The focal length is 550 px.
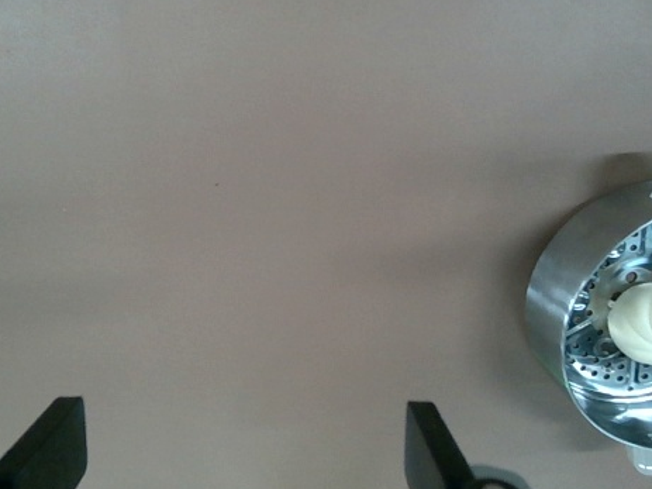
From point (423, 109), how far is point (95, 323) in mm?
376

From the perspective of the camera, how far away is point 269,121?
1.573 feet

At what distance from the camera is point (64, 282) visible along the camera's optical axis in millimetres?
514

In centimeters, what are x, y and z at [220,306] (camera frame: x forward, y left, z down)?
(53.4, 10.4, 6.0)

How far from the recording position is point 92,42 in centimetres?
44.6

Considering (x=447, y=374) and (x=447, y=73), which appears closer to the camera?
(x=447, y=73)

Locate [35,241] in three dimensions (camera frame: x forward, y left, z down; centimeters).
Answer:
(49.9, 27.6, -0.2)

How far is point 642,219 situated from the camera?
0.457 meters

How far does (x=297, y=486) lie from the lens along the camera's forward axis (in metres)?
0.611

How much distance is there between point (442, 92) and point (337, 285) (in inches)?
8.03

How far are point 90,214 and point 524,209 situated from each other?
0.407 meters

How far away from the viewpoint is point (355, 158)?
49.6 centimetres

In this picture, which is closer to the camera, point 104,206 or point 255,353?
point 104,206

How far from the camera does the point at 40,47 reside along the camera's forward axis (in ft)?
1.454

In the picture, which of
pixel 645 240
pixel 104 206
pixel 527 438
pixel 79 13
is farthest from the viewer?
pixel 527 438

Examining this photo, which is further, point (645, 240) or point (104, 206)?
point (645, 240)

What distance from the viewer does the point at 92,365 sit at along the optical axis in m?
0.546

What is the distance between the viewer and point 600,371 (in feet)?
1.925

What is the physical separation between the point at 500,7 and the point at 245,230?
0.297 m

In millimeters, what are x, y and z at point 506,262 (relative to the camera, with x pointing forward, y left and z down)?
(541, -173, 17)

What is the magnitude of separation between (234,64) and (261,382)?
0.316 metres

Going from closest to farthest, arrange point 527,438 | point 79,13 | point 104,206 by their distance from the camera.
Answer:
1. point 79,13
2. point 104,206
3. point 527,438

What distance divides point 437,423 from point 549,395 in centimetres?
51.4
